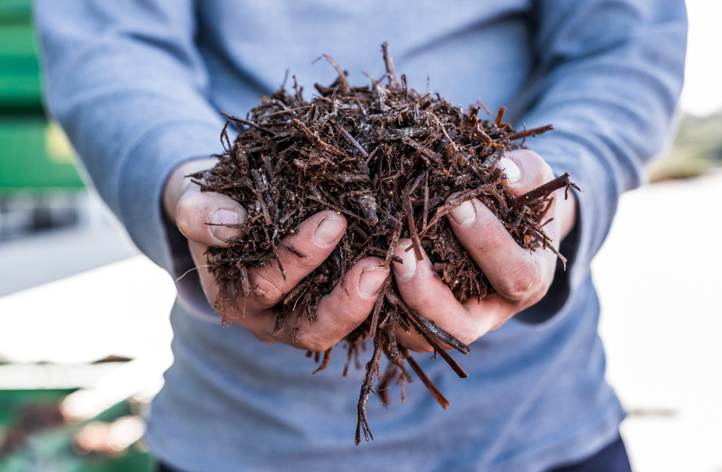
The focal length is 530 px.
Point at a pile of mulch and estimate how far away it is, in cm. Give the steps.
Position in the image: (376, 196)
Endpoints: (195, 178), (550, 241)
Size in the image = √((550 − 195)² + (241 − 178)²) = 361 px
Physical size ≈ 19.0 cm
Distance = focal length × physical size ÷ size in the image = 530 × 19.0 ÷ 361 = 27.9 cm
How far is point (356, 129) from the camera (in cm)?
28.5
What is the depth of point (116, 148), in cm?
36.7
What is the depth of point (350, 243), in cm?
27.5
